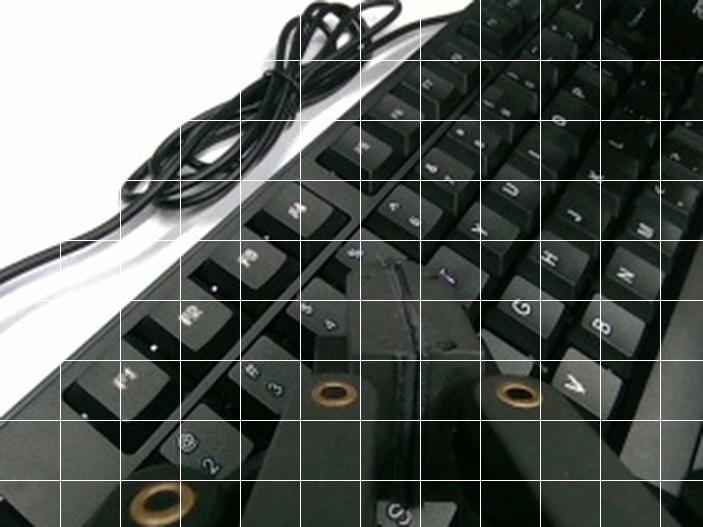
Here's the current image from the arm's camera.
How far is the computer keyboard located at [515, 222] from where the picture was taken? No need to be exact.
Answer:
Close to 15 cm.
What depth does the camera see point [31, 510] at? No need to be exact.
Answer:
It's 10 cm away.
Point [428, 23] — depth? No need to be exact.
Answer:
Close to 22 cm.
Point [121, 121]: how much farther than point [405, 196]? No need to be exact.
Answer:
Something like 3 cm.
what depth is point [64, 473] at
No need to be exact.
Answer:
About 10 cm.
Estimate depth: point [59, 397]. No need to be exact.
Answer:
Roughly 11 cm from the viewpoint.
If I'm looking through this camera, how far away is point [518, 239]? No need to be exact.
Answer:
It's about 15 cm away.
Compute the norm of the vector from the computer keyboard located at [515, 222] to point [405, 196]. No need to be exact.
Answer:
The distance is about 3 cm.
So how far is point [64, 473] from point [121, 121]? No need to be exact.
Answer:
Around 12 cm.
